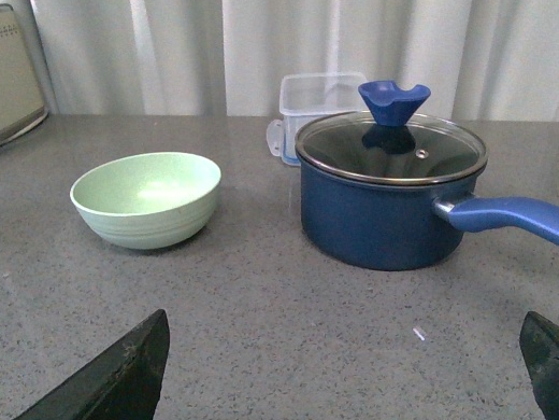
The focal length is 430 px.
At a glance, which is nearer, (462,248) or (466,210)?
(466,210)

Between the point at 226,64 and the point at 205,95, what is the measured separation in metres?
0.071

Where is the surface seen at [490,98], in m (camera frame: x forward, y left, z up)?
(0.733, -0.369, 0.195)

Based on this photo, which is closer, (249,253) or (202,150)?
(249,253)

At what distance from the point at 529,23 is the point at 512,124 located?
0.155 metres

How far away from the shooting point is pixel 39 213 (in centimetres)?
46.9

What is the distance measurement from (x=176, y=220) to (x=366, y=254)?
163mm

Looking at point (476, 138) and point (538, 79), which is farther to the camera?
point (538, 79)

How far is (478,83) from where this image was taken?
2.372 feet

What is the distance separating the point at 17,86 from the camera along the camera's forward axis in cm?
69.1

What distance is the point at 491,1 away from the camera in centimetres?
66.0

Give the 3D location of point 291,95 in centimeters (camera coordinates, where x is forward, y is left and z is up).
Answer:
(72.3, -2.1, 19.1)

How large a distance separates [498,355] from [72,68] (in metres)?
0.754

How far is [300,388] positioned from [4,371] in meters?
0.193

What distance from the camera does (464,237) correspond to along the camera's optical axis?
0.402 m

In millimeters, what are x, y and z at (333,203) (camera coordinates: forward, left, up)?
(348, -44, 6)

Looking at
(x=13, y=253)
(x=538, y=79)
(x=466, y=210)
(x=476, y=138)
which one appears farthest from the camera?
(x=538, y=79)

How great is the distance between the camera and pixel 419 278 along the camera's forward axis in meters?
0.352

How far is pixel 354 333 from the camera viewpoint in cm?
30.0

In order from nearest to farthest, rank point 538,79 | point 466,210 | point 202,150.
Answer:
point 466,210
point 202,150
point 538,79

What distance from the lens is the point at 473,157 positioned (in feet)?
1.133

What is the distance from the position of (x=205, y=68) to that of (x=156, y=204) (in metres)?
0.373

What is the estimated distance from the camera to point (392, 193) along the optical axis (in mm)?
318
